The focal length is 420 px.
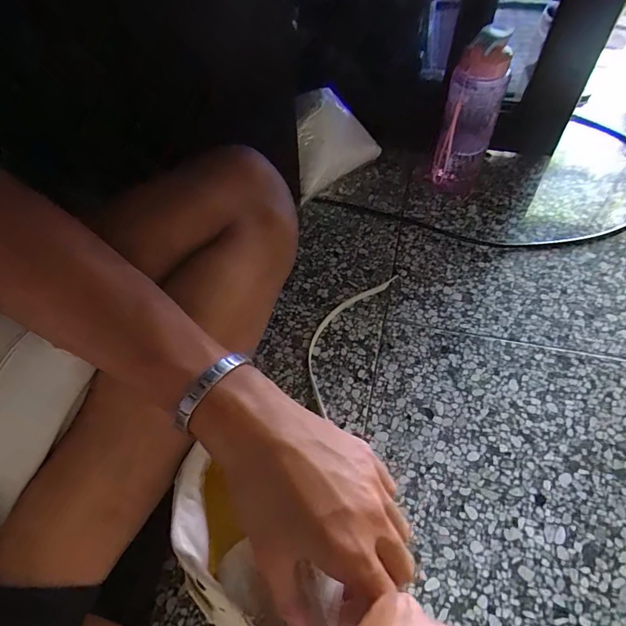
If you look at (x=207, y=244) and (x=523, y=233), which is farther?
(x=523, y=233)

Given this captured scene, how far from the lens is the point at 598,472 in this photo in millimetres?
392

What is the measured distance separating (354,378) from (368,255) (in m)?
0.18

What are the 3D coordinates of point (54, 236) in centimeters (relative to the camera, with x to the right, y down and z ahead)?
(-16.8, -5.0, 27.6)

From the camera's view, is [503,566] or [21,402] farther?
[503,566]

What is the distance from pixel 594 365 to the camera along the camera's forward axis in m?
0.45

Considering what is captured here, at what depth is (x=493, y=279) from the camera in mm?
527

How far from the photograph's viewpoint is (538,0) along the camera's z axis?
1097 millimetres

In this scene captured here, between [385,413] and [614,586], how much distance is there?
0.738 ft

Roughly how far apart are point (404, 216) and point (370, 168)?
112 mm

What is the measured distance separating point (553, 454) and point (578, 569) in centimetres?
9.4

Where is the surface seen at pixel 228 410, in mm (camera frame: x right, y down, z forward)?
(-47, 55, 239)

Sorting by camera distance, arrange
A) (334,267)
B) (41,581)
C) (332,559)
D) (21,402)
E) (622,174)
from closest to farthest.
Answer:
(332,559) < (41,581) < (21,402) < (334,267) < (622,174)

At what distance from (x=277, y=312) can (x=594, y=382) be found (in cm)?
35.1

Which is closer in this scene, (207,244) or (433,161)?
(207,244)

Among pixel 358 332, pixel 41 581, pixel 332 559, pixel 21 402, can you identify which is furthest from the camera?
pixel 358 332

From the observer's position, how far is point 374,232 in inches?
23.06

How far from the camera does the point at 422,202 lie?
0.61 metres

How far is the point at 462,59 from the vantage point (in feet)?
1.69

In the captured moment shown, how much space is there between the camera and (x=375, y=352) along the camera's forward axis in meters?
0.47

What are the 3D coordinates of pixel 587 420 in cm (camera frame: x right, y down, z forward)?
(27.2, 10.6, 42.0)

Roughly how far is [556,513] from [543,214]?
1.291 feet

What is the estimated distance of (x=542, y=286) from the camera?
0.52m
